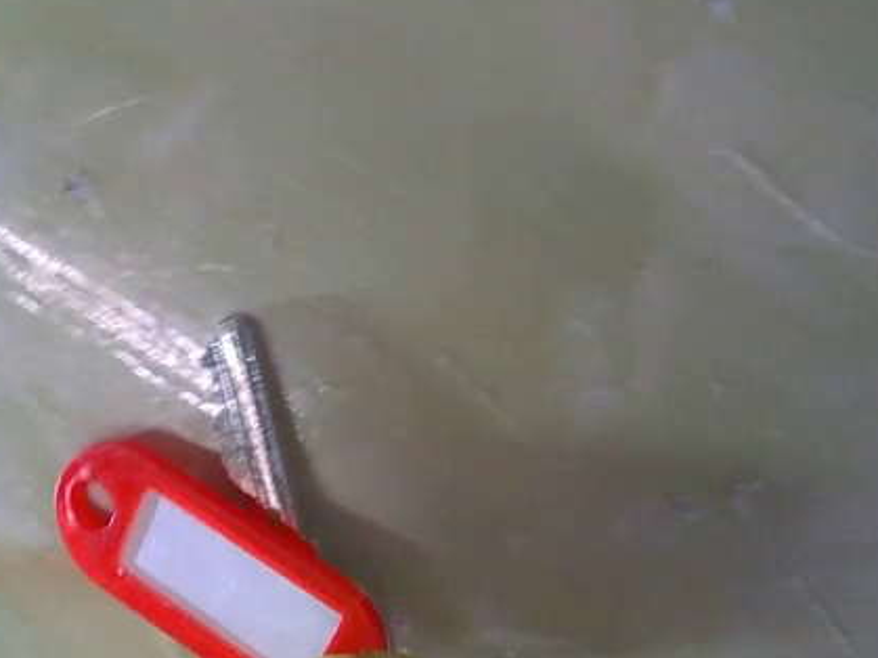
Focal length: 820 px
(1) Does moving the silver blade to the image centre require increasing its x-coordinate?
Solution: Yes
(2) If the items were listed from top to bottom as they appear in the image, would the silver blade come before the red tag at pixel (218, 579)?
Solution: Yes
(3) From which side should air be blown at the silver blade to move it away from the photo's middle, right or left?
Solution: Right
